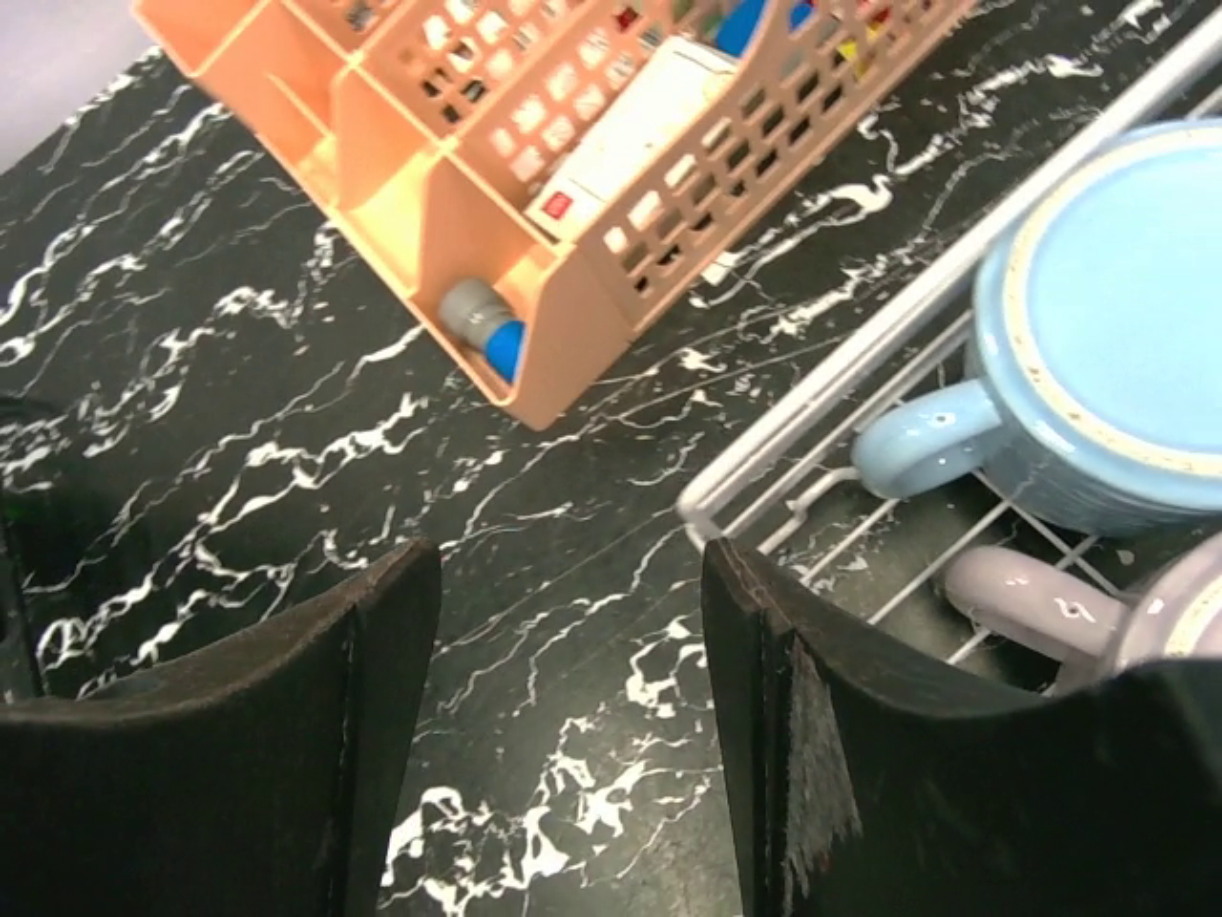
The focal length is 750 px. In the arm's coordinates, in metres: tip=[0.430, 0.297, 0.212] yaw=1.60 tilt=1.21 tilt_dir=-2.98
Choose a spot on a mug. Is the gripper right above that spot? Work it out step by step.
Mug: at (1083, 411)
Where the gripper would land: (724, 633)
Error right in the picture ≈ 0.111 m
Error up in the picture ≈ 0.038 m
Picture right, in the arm's axes = (cos(yaw), sin(yaw)) = (cos(1.60), sin(1.60)) = (-0.029, 1.000)
Picture up, in the arm's axes = (-sin(yaw), cos(yaw)) = (-1.000, -0.029)
Move = error right × picture right + error up × picture up = 0.111 × (-0.029, 1.000) + 0.038 × (-1.000, -0.029) = (-0.041, 0.110) m
New position = tip + move = (0.430, 0.297) + (-0.041, 0.110) = (0.389, 0.407) m
Distance to move = √((-0.041)² + 0.110²) = 0.117 m
Lined up (within 0.02 m)? 0.117 ≥ 0.02, so no
